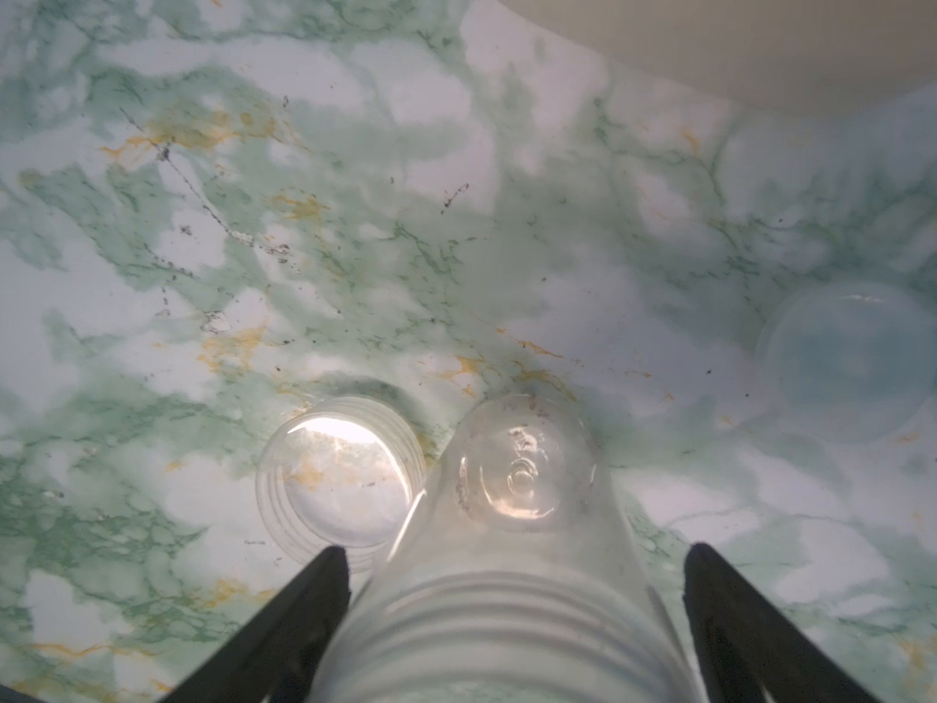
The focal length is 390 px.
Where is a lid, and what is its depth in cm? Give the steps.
Pixel: (341, 470)
Edges: (282, 548), (394, 410)
Size in the image = √((394 - 282)² + (548 - 410)²) = 178 px
Actual size ≈ 8.0 cm
Depth = focal length × actual size / size in the image = 390 × 8.0 / 178 = 17.5 cm
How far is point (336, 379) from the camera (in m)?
0.168
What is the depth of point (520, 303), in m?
0.161
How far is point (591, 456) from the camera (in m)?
0.163
